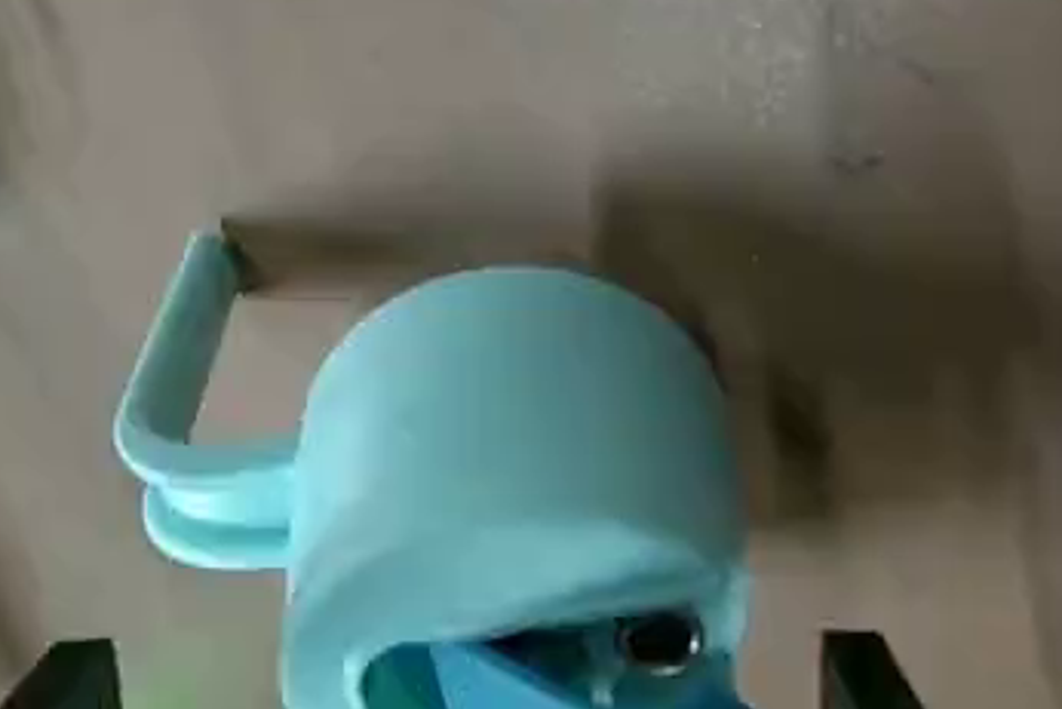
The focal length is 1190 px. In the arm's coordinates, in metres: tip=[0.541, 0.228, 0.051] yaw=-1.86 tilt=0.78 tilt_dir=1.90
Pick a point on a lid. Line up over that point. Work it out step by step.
Lid: at (507, 529)
Where the gripper would land: (479, 645)
Offset right in the picture ≈ 0.008 m
Offset up in the picture ≈ 0.027 m
Picture right, in the arm's axes = (cos(yaw), sin(yaw)) = (cos(-1.86), sin(-1.86)) = (-0.285, -0.958)
Picture up, in the arm's axes = (-sin(yaw), cos(yaw)) = (0.958, -0.285)
Move = offset right × picture right + offset up × picture up = 0.008 × (-0.285, -0.958) + 0.027 × (0.958, -0.285) = (0.024, -0.015) m
New position = tip + move = (0.541, 0.228) + (0.024, -0.015) = (0.565, 0.213) m
Distance to move = √(0.024² + (-0.015)²) = 0.028 m
Lined up before moving (within 0.02 m)? 0.028 ≥ 0.02, so no
